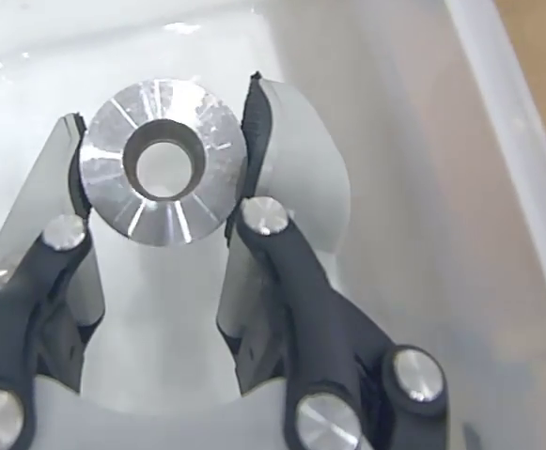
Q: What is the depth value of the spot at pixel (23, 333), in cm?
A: 6.9 cm
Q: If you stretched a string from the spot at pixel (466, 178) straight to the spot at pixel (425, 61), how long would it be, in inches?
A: 1.0 in
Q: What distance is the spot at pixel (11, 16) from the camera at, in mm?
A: 136 mm
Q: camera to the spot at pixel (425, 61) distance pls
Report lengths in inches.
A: 4.0 in
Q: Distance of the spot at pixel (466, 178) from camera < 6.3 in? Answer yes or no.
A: Yes
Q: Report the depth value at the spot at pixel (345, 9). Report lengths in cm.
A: 12.5 cm
